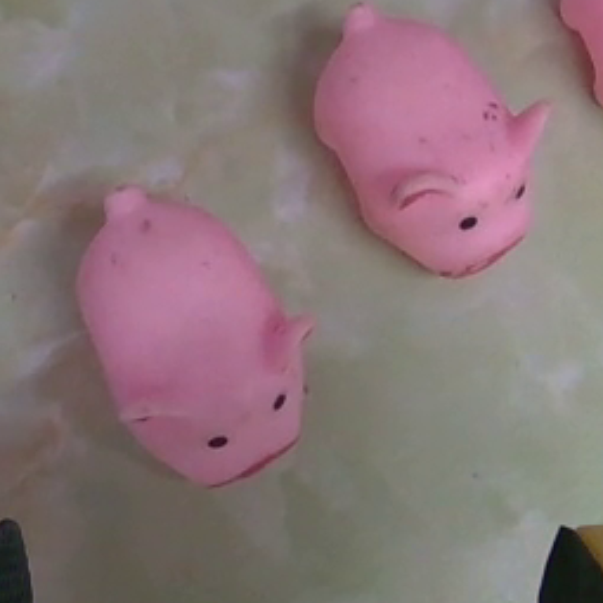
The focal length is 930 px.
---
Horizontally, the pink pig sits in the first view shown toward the left.
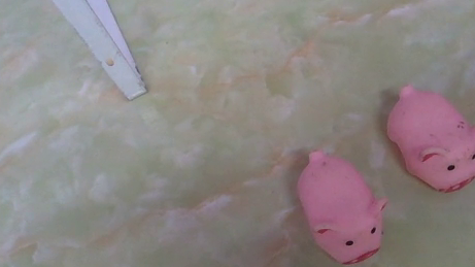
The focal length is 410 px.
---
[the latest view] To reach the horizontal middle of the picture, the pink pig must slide left.
